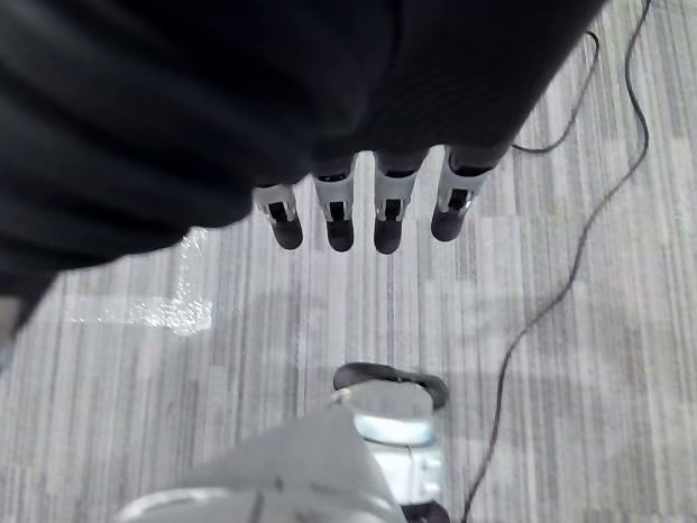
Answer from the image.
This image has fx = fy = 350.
<question>From where the camera stands, is the point at (456,246) or the point at (375,508) closer?
[A] the point at (375,508) [B] the point at (456,246)</question>
<answer>A</answer>
<question>Depth estimate for the point at (242,200), please.
[A] 22.4 centimeters [B] 11.8 centimeters</question>
<answer>B</answer>
<question>Estimate the camera's range to the point at (624,156).
[A] 493.7 centimeters [B] 65.3 centimeters [C] 128.2 centimeters [D] 251.6 centimeters</question>
<answer>B</answer>
<question>The point at (78,24) nearer to the lens than the point at (688,245)?
[A] Yes [B] No</question>
<answer>A</answer>
<question>Camera-to-point at (283,267) range?
[A] 91.2 centimeters [B] 64.7 centimeters</question>
<answer>B</answer>
